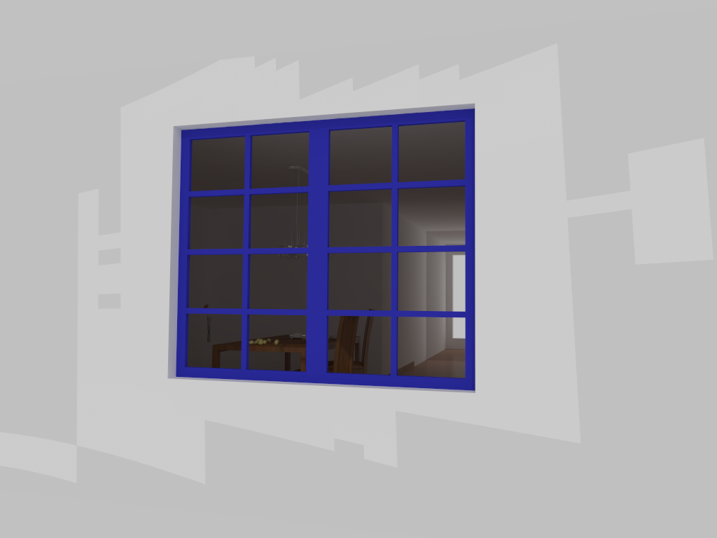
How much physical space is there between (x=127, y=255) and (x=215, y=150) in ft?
7.49

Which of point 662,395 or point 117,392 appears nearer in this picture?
point 662,395

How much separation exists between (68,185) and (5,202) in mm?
471

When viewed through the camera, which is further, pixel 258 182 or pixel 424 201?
pixel 424 201

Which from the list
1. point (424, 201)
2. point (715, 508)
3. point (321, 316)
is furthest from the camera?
point (424, 201)

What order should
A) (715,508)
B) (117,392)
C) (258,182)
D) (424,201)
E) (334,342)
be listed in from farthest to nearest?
(424,201), (258,182), (334,342), (117,392), (715,508)

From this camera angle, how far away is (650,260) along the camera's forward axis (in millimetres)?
2842

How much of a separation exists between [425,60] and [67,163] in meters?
2.21

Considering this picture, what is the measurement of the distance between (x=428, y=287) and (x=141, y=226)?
9.25 metres

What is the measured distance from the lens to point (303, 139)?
5200 mm

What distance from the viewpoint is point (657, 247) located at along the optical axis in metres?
2.84

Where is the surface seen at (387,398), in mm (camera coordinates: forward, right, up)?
(3138, 147, -656)

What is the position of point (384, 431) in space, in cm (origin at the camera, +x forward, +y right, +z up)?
(313, 13, -82)

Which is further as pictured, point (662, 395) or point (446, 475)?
point (446, 475)

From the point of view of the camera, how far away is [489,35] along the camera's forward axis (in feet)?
10.1

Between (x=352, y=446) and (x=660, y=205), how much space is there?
1.88m

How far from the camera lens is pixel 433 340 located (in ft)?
42.3

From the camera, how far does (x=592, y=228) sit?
9.56 ft

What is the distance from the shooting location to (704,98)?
281 centimetres

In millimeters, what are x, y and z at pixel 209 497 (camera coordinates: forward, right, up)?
(3373, -808, -1242)

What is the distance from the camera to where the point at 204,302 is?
9185 millimetres

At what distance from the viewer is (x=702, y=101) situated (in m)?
2.82

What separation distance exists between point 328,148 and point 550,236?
4.13 ft
